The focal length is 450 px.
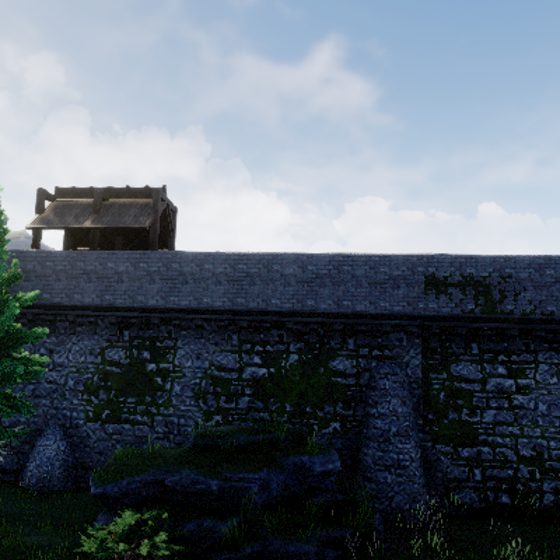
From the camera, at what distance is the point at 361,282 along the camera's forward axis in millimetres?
19226

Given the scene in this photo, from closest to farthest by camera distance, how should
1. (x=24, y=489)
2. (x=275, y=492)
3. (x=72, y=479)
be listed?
(x=275, y=492) < (x=24, y=489) < (x=72, y=479)

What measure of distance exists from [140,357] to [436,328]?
12769 mm

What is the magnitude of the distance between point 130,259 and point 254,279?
5706 millimetres

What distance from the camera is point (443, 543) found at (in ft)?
47.7

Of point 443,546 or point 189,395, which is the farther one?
point 189,395

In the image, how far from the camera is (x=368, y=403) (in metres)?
18.4

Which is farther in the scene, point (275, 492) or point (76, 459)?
point (76, 459)

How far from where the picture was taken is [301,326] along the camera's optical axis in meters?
19.5

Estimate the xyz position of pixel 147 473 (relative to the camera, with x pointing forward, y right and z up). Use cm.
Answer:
(1343, -415, -610)

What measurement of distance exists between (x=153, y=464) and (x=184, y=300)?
753cm

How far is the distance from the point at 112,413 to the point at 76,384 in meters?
2.20

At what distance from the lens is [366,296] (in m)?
19.1

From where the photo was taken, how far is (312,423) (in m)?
18.8

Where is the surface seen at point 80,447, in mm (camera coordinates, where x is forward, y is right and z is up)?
(19035, -8941, -7529)

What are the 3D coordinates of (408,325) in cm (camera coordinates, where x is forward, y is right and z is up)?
(1896, 523, -196)

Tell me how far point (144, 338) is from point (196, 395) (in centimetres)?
351

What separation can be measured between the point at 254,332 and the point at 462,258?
363 inches

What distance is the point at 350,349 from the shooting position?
63.2ft

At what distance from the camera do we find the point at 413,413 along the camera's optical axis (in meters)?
18.2

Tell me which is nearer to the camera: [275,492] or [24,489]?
[275,492]

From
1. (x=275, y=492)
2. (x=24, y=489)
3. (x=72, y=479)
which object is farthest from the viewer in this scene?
(x=72, y=479)

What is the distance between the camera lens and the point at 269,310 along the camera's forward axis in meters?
19.2
